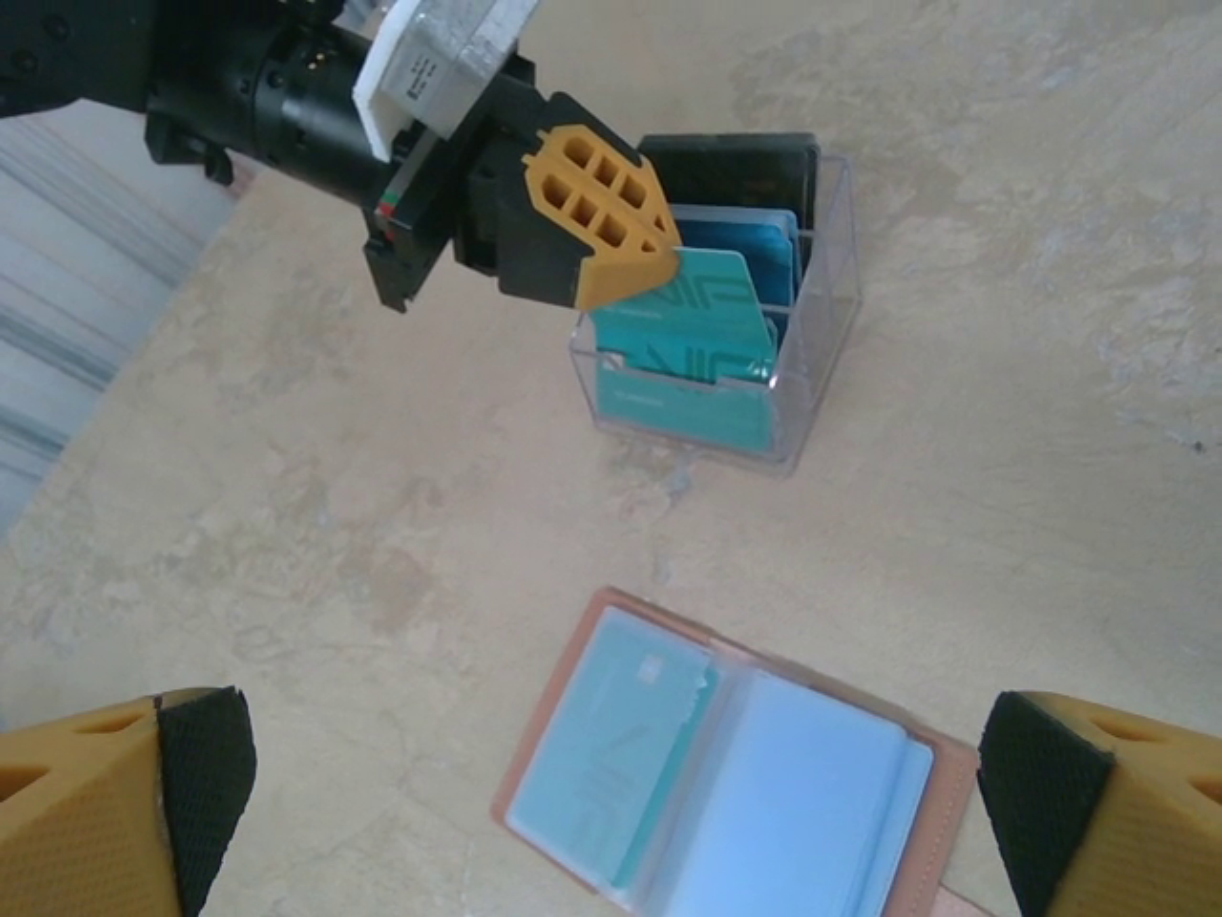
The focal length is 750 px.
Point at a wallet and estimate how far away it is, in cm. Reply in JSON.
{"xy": [821, 784], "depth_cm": 25.4}
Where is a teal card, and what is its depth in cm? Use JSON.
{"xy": [688, 316], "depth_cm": 31.2}
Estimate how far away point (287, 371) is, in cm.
52.4
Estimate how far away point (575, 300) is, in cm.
27.7
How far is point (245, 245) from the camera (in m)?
0.636
